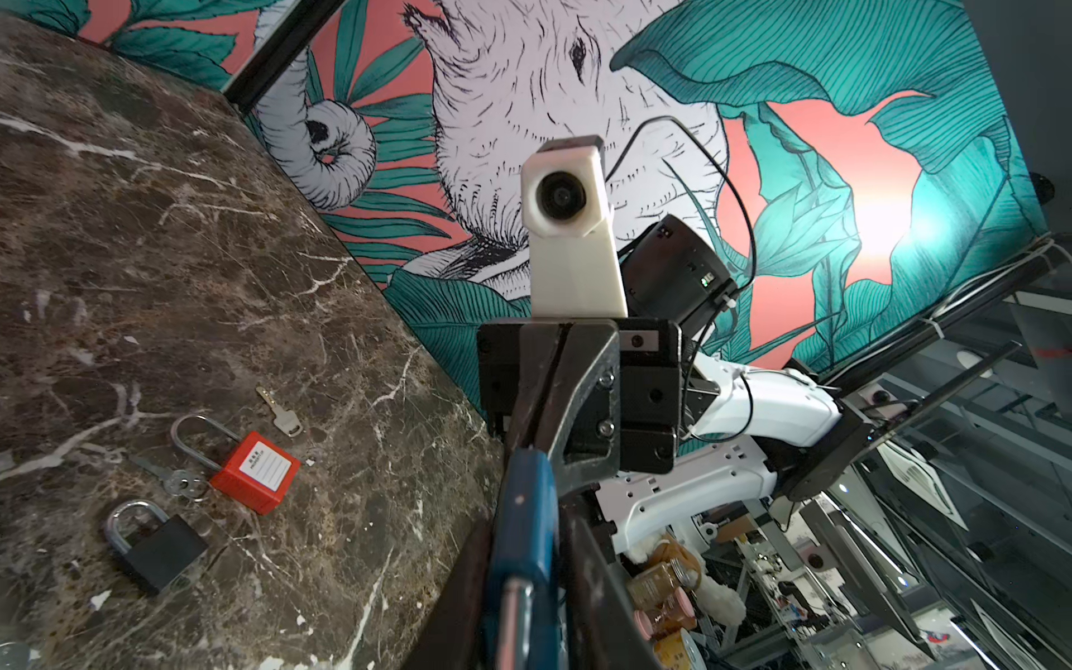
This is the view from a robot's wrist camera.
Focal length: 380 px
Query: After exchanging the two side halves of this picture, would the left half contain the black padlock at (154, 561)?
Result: no
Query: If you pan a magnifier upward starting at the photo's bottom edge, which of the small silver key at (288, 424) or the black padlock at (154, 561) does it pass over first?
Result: the black padlock
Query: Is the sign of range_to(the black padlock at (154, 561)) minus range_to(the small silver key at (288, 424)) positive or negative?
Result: negative
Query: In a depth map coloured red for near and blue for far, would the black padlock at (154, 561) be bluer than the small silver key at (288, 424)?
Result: no
